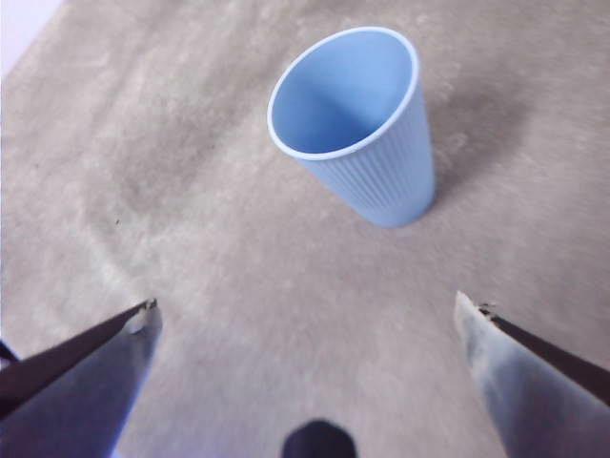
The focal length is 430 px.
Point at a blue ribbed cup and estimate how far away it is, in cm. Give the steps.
Pixel: (346, 114)
Edges: (334, 34), (361, 215)
Span in pixels = √((361 - 334)² + (215 - 34)²) = 183 px
Actual span ≈ 10.6 cm
Depth = focal length × actual span / span in pixels = 430 × 10.6 / 183 = 24.9 cm
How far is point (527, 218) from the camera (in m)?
0.256
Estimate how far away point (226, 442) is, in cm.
27.7
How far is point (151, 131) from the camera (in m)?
0.460
